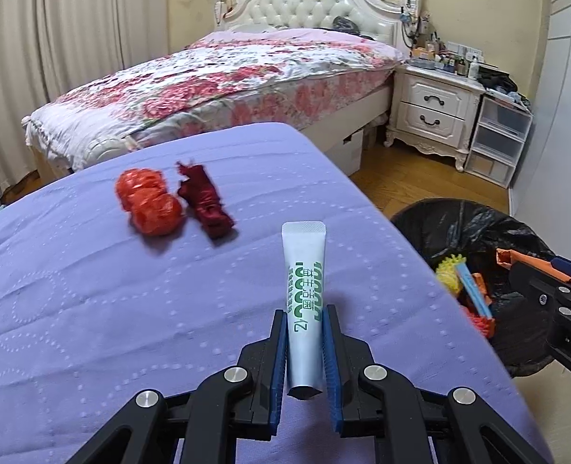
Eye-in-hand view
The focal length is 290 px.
farther target (the point at (516, 224), the point at (435, 52)): The point at (435, 52)
closest to lens, the point at (456, 162) or the point at (312, 111): The point at (312, 111)
sensor-to-point at (355, 39) distance: 136.2cm
the point at (297, 408) distance from viewpoint: 12.4cm
measured depth of the point at (359, 458): 10.1cm
true distance the point at (435, 52) to the point at (312, 111): 122.8cm
